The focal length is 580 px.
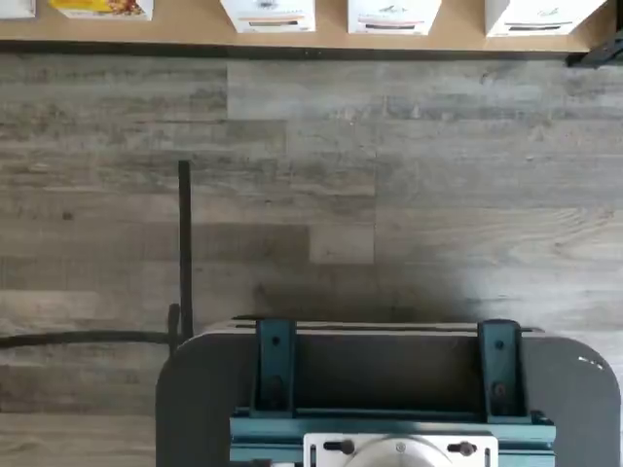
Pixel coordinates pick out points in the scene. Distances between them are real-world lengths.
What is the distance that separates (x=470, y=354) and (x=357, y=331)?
127 mm

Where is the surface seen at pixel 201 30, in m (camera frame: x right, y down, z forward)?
(-0.181, -0.327, 0.902)

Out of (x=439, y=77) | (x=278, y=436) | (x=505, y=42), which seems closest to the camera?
(x=278, y=436)

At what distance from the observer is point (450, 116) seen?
0.958 m

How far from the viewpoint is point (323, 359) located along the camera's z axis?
0.653m

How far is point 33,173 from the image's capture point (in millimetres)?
992

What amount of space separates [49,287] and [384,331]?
0.620 meters

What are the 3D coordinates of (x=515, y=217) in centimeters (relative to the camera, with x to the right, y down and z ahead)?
(31.8, -4.4, 95.6)

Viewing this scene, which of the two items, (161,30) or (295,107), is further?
(295,107)

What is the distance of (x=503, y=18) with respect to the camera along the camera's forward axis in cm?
79.9

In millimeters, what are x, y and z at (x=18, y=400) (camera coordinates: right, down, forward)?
(-508, 264, 999)

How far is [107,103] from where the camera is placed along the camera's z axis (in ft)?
3.227

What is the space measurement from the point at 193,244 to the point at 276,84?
301 mm

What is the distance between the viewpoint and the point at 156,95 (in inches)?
38.59

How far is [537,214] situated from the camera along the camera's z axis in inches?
37.59

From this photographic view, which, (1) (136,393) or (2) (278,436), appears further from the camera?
(1) (136,393)

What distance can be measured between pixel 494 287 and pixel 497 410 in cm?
38.2

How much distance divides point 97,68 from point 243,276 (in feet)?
1.387

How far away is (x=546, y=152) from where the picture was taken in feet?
3.123

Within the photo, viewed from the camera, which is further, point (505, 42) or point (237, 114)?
point (237, 114)

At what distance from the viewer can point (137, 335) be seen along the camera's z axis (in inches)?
38.91

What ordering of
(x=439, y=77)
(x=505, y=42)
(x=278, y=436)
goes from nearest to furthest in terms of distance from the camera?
(x=278, y=436), (x=505, y=42), (x=439, y=77)

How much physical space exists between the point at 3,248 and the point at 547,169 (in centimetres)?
91.1
